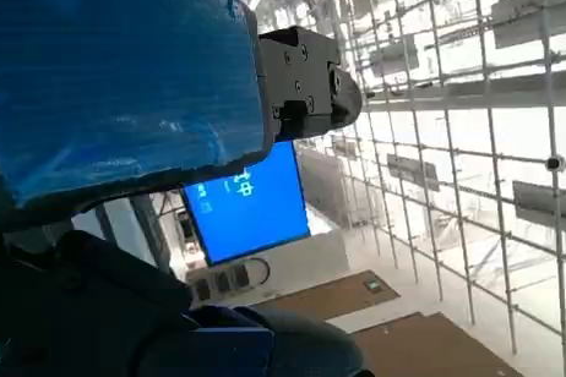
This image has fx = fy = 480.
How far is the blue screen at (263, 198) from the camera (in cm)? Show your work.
Real span ≈ 33.6 cm
Opposite edges: (194, 222), (301, 186)
Span in the image = √((301 − 194)² + (222 − 186)²) = 113 px
Distance = focal length × real span / span in the image = 480 × 33.6 / 113 = 142.7 cm
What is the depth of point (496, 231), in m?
3.563
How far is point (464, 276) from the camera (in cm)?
391.1
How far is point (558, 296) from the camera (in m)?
3.180
